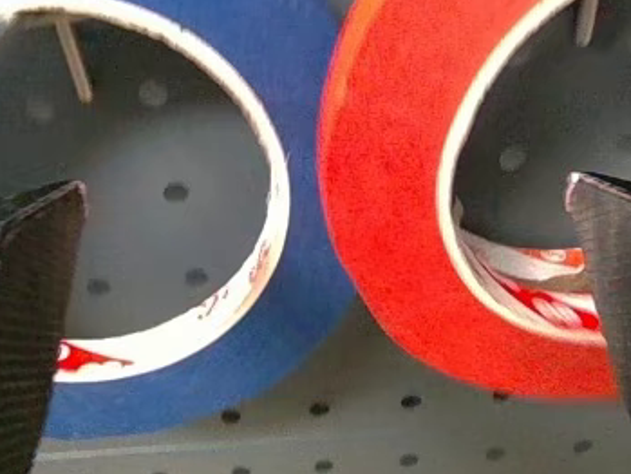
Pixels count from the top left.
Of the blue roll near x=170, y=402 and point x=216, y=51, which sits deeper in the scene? The blue roll near x=170, y=402
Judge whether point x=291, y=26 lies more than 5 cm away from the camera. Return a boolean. True
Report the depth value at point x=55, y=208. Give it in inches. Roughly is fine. 3 in
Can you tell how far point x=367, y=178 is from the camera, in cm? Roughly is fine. 11 cm
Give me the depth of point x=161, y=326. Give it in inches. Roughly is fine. 6 in
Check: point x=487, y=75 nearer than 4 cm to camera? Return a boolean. False
